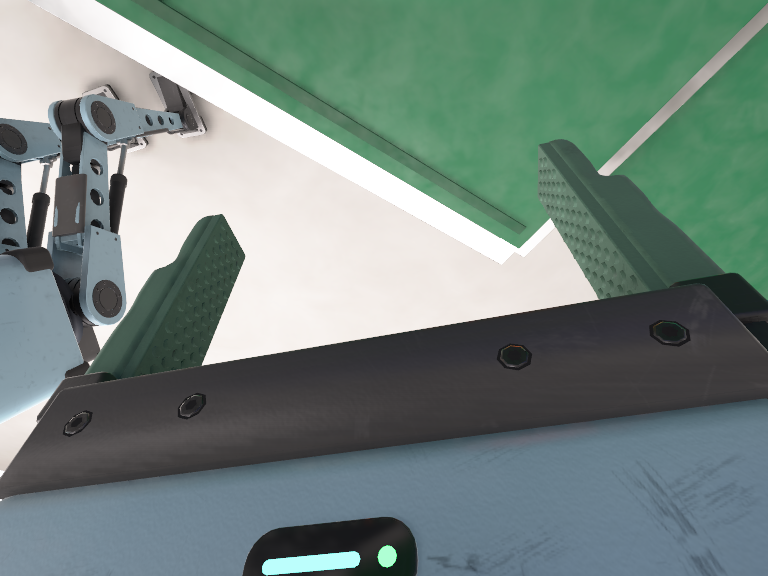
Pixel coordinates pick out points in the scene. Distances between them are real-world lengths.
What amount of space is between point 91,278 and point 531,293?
5.128ft

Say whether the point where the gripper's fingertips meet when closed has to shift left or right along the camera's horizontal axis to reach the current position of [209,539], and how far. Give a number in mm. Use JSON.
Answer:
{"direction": "left", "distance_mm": 19}

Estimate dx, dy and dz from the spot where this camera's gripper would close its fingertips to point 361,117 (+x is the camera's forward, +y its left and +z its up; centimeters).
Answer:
(34.4, 2.5, 17.2)

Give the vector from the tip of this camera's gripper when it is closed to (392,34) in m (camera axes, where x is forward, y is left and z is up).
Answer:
(0.289, -0.011, 0.236)

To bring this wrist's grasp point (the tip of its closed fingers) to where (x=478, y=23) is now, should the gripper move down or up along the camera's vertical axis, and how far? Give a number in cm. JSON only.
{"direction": "up", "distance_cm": 24.4}

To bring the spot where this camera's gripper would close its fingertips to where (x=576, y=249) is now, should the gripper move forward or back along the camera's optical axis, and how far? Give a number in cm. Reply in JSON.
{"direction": "back", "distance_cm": 3.3}

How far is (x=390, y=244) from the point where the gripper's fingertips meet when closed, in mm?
1493

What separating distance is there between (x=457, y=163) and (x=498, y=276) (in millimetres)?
1276

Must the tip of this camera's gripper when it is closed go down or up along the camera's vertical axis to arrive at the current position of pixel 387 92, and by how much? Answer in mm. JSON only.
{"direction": "up", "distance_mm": 193}

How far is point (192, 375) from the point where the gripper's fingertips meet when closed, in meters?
0.095

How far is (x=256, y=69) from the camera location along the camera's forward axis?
45.7 centimetres

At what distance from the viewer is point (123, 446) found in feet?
0.208

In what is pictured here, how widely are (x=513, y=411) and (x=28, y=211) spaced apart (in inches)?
79.01

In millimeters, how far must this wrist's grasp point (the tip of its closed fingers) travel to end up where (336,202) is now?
1405

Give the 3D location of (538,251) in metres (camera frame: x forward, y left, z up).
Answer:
(1.661, -0.614, 0.145)

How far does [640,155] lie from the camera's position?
0.598 meters

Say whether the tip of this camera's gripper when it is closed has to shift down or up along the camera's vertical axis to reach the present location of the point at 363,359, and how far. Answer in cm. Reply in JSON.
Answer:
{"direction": "down", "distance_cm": 4.1}

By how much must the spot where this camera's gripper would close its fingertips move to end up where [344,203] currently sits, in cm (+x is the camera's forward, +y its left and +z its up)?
(136.9, 14.2, 27.7)

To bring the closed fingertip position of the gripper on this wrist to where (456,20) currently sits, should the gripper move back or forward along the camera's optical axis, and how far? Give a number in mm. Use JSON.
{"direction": "forward", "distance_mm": 281}

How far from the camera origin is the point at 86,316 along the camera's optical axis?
0.791 m
